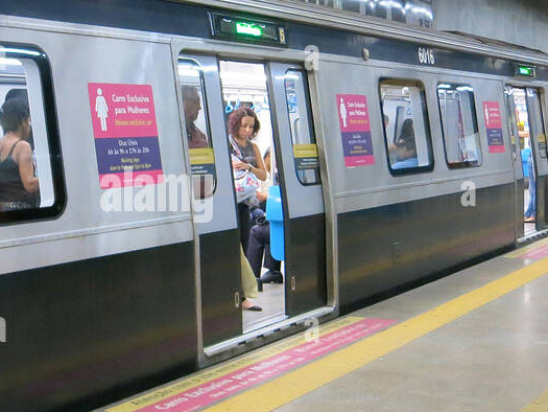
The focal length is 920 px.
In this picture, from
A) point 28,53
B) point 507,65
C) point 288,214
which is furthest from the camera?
point 507,65

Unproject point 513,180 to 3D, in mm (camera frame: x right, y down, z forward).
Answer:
(2840, -296, 11587)

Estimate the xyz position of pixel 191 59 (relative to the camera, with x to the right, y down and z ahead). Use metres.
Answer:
(-0.54, -0.95, 6.02)

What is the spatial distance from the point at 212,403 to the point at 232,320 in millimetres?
1201

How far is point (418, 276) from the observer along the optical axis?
9.01 m

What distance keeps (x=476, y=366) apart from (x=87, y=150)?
2792 millimetres

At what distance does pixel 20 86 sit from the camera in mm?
4608

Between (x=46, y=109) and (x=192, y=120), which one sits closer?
(x=46, y=109)

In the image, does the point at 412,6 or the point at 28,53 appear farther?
the point at 412,6

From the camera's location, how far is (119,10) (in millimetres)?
5287

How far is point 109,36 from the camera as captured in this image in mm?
5173

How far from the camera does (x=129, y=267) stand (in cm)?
520

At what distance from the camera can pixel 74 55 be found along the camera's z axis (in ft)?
16.1

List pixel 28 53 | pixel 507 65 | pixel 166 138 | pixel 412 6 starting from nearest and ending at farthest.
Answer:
pixel 28 53 < pixel 166 138 < pixel 507 65 < pixel 412 6

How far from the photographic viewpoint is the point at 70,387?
15.6ft

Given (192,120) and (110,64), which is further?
(192,120)

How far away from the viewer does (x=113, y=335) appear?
16.7 ft

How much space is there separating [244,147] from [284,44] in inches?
52.7

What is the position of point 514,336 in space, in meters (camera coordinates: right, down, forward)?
(1.68, 0.93, 6.76)

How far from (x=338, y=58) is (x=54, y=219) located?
3717mm

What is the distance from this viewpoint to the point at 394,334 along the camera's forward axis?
6872 millimetres

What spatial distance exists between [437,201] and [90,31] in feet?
17.1

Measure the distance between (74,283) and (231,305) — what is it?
1.67 m
